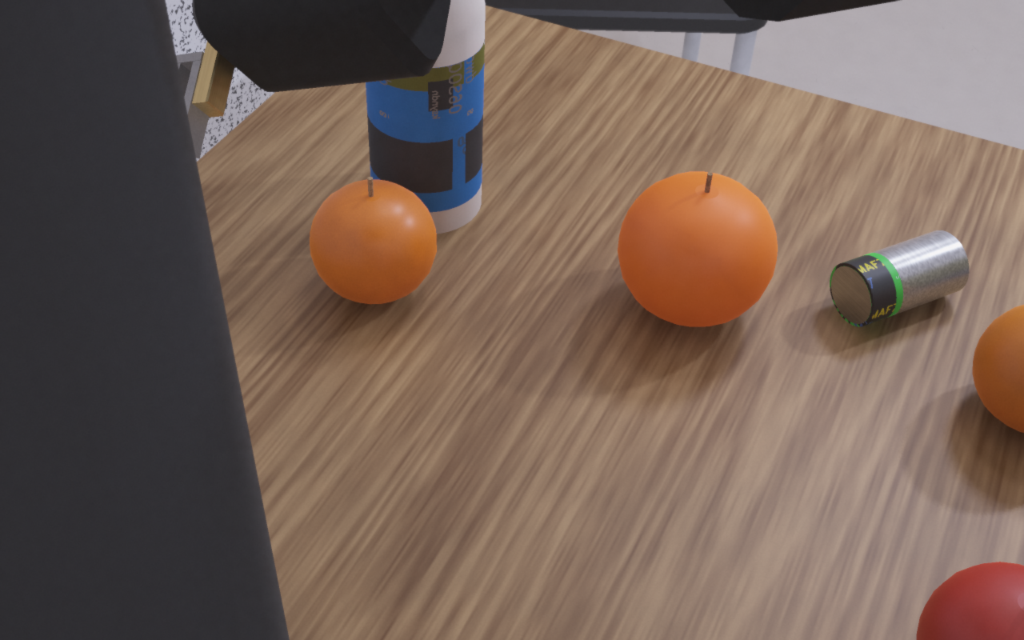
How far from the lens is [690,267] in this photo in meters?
0.58

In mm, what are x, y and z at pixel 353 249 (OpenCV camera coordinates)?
(-74, -33, 590)

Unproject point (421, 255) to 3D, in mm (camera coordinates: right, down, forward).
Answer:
(-43, -31, 603)

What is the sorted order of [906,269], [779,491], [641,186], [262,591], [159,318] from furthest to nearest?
[641,186] > [906,269] > [779,491] > [262,591] > [159,318]

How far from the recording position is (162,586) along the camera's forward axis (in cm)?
18.6

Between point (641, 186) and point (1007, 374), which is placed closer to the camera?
point (1007, 374)

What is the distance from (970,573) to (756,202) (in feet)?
0.68

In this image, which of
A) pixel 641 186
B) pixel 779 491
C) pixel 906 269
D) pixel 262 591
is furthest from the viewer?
pixel 641 186

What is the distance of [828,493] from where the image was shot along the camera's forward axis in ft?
1.80

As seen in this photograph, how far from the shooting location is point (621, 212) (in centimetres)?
69.0

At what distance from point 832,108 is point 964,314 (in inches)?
7.35

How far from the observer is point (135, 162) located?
0.16 metres

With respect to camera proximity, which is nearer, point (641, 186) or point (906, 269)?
point (906, 269)

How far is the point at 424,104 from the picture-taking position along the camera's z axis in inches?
24.18

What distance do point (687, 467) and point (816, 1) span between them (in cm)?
29.9

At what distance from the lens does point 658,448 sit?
56.6cm

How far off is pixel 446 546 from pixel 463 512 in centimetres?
1.9

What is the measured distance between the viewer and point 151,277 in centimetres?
17.0

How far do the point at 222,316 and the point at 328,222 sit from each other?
1.333 ft

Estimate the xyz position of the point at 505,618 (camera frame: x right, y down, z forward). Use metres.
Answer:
(-0.003, 0.118, 0.498)

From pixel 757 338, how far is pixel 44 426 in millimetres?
491

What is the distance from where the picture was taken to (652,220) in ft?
1.93
